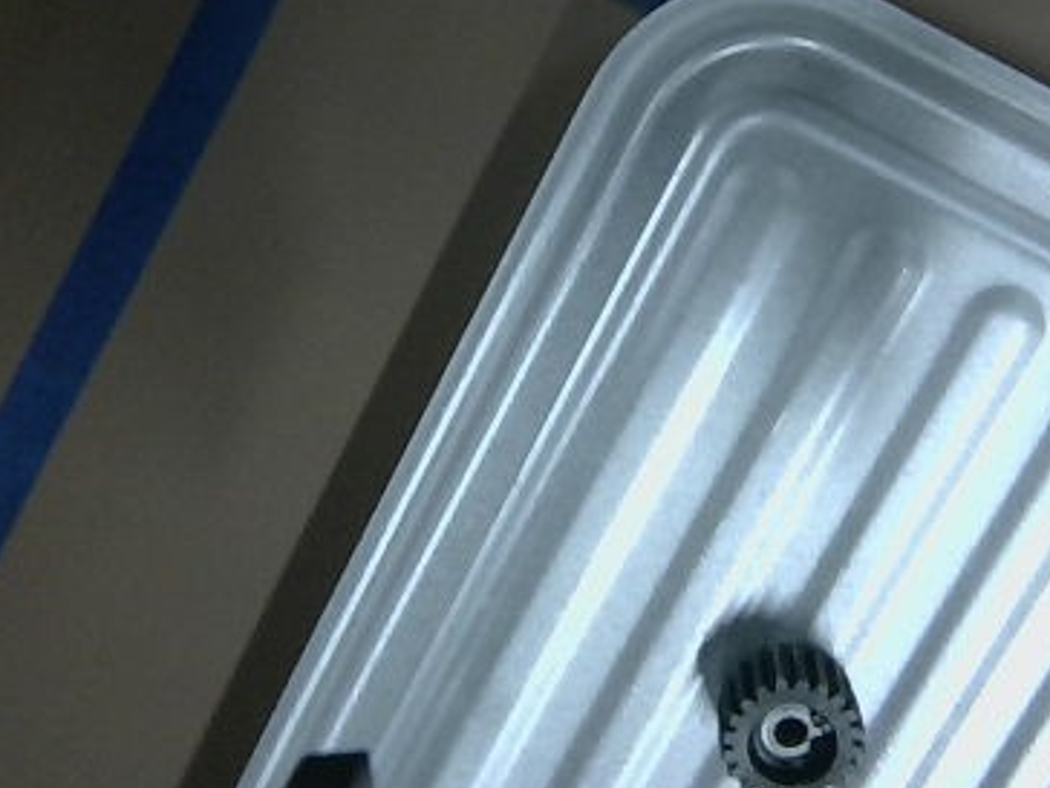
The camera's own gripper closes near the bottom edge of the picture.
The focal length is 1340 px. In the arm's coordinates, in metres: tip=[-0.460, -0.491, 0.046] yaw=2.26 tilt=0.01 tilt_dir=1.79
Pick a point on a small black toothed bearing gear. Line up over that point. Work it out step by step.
Small black toothed bearing gear: at (794, 737)
Spot straight below the gripper: (749, 633)
Error right in the image ≈ 0.007 m
Error up in the image ≈ -0.015 m
Image right, in the arm's axes = (cos(yaw), sin(yaw)) = (cos(2.26), sin(2.26)) = (-0.636, 0.772)
Image up, in the arm's axes = (-sin(yaw), cos(yaw)) = (-0.772, -0.636)
Move = error right × image right + error up × image up = 0.007 × (-0.636, 0.772) + (-0.015) × (-0.772, -0.636) = (0.007, 0.015) m
Target = tip + move = (-0.460, -0.491) + (0.007, 0.015) = (-0.453, -0.476) m
Length of the move = √(0.007² + 0.015²) = 0.017 m
Already lined up (within 0.02 m)? 0.017 < 0.02, so yes
